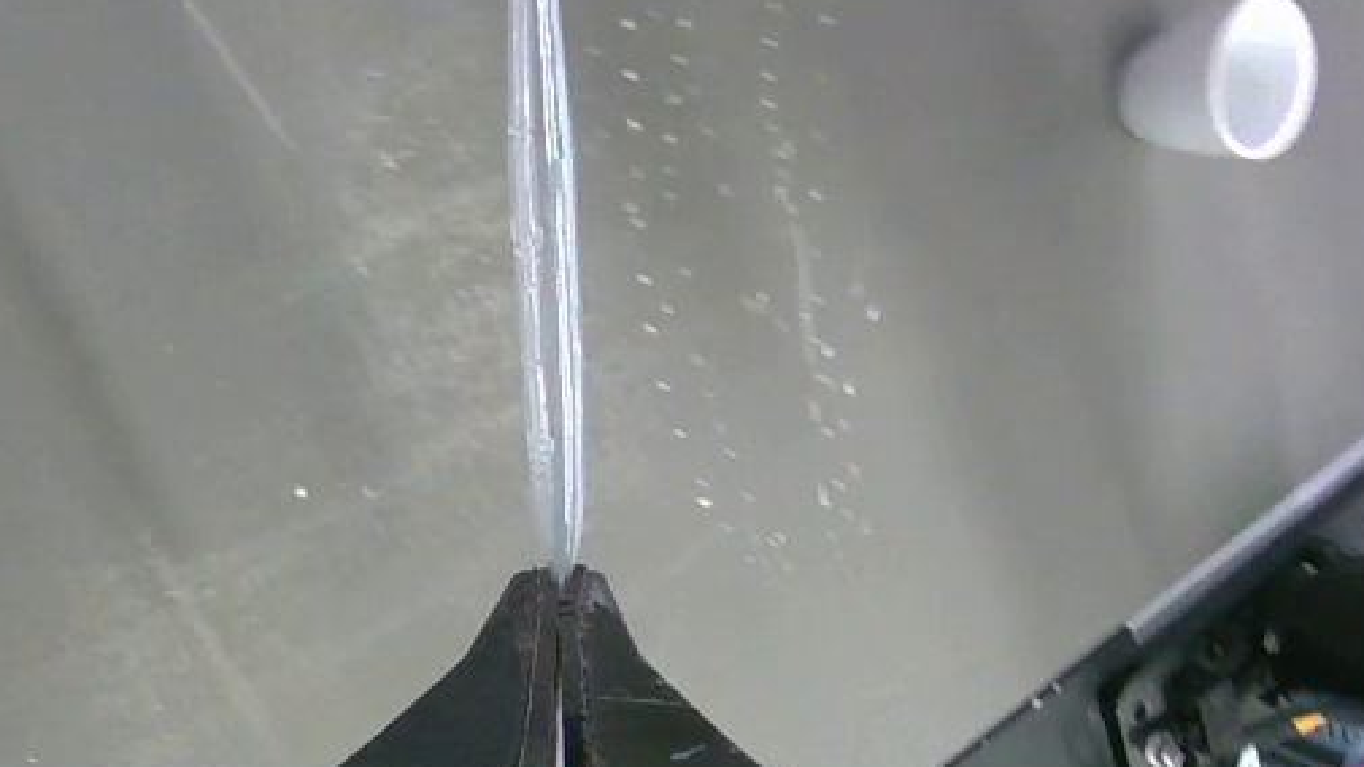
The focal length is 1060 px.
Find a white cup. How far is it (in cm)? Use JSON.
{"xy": [1222, 85], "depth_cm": 30.0}
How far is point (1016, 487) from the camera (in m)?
0.346
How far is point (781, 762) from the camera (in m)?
0.324
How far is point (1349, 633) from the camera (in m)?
0.372
